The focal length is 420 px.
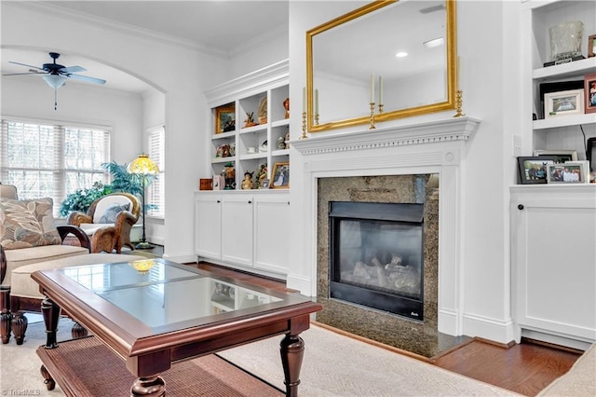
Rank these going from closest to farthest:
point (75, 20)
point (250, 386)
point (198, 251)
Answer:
point (250, 386), point (75, 20), point (198, 251)

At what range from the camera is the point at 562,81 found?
109 inches

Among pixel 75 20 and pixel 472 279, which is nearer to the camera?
pixel 472 279

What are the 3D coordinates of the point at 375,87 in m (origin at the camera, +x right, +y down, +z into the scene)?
(0.61, -0.87, 3.25)

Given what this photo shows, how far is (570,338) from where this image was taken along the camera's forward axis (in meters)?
2.38

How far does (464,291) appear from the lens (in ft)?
8.87

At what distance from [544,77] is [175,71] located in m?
4.28

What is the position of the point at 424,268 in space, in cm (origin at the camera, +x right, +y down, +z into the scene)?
(89, 49, 293)

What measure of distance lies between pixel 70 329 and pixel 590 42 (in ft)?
12.4

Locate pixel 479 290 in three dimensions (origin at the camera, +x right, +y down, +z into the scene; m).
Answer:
(1.15, 0.58, 2.64)

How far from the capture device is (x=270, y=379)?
2027mm

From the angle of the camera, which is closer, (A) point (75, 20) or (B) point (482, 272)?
(B) point (482, 272)

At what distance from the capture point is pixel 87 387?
162cm

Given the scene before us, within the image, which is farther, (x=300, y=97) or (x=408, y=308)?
(x=300, y=97)

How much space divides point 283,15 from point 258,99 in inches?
41.3

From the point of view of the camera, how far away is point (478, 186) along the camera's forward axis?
2652mm

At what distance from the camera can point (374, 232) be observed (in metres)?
3.39

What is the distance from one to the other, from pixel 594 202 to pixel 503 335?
0.92 metres

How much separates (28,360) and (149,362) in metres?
1.52

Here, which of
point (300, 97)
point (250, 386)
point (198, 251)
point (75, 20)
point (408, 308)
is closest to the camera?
point (250, 386)

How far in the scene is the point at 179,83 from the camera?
5.47 m

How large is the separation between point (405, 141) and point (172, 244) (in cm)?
358

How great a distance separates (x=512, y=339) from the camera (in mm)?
2543
